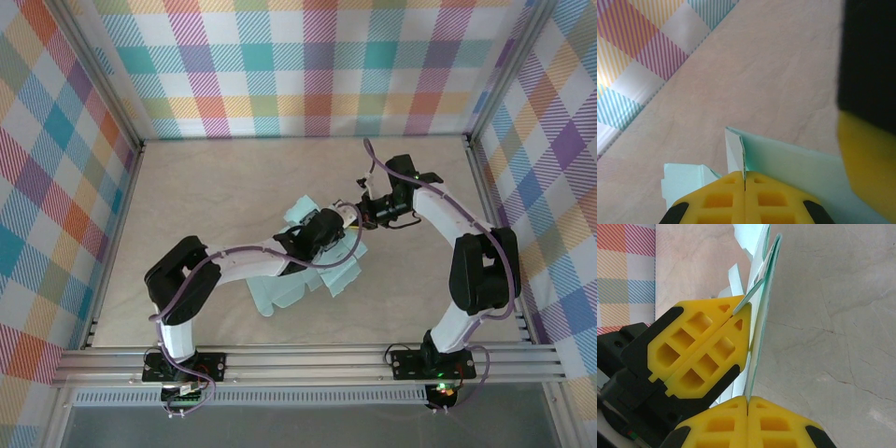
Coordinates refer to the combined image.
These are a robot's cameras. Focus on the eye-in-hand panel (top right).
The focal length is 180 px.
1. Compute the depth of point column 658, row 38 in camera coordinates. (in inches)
16.4 inches from the camera.
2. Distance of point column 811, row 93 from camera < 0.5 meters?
Yep.
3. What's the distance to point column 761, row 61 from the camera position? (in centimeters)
The camera is 30.6 centimeters from point column 761, row 61.
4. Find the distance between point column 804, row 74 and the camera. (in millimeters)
Estimated at 250 millimeters.
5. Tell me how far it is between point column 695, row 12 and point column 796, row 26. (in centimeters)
They're about 25.6 centimeters apart.
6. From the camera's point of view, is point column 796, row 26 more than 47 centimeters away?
Nope.
